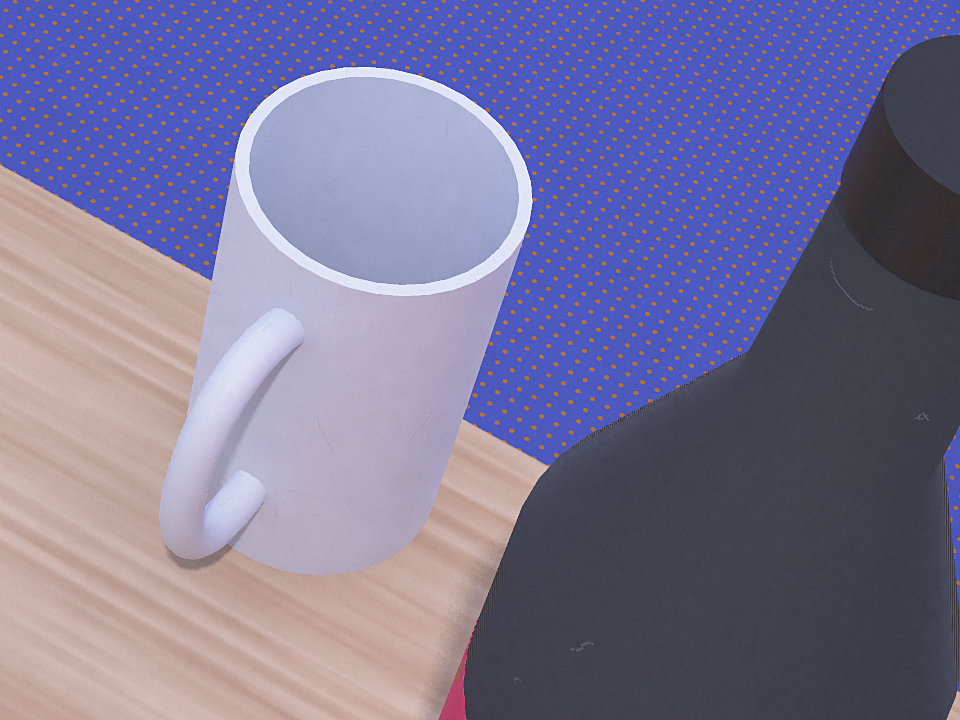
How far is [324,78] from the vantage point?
0.548 meters

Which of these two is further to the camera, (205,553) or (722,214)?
(722,214)

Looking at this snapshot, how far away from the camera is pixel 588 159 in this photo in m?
1.870

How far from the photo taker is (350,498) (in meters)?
0.576

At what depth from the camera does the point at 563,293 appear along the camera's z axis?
1784 millimetres

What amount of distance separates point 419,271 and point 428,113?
0.052 m

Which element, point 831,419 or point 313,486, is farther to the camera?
point 313,486

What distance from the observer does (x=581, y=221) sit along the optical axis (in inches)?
72.06

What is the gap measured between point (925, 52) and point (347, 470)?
278 mm

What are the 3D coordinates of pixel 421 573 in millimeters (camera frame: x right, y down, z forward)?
(-15, 53, 608)

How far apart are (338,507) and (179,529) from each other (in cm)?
5.2

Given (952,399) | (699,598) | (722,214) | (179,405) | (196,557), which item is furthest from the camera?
(722,214)

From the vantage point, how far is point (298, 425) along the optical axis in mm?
554

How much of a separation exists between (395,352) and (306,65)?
136.2cm

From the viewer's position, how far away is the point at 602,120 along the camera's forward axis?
1.899 metres

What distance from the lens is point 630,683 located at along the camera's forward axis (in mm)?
366

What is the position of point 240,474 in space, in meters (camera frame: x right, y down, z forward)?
(-0.057, 0.027, 0.577)

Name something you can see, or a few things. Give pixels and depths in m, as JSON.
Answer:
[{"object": "mug", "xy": [335, 337], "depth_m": 0.527}]
